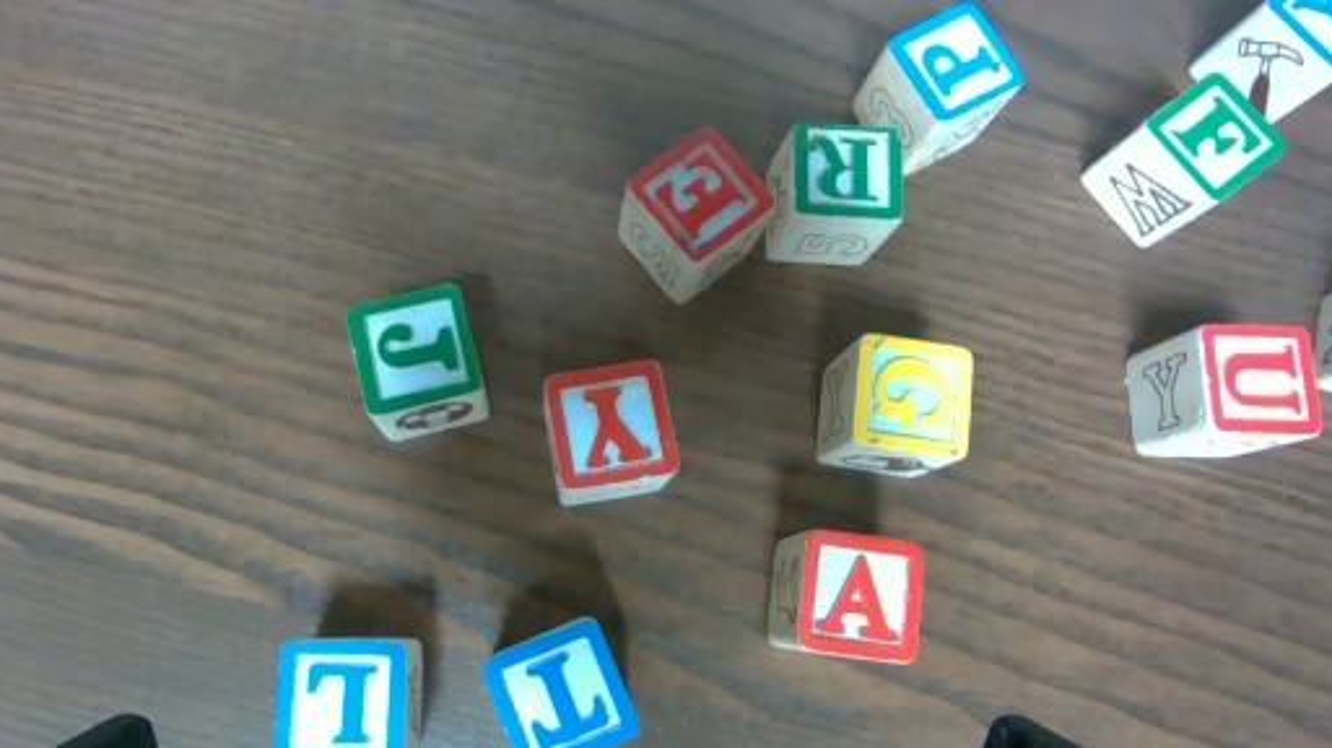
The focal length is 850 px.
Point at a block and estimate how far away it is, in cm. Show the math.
Pixel: (564, 705)
Opposite edges: (503, 722), (619, 674)
Span in pixels = √((619 − 503)² + (722 − 674)²) = 126 px
True span ≈ 3.0 cm
Depth = focal length × true span / span in pixels = 850 × 3.0 / 126 = 20.2 cm
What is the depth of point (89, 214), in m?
0.252
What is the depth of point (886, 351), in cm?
21.8
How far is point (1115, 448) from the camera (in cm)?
24.7
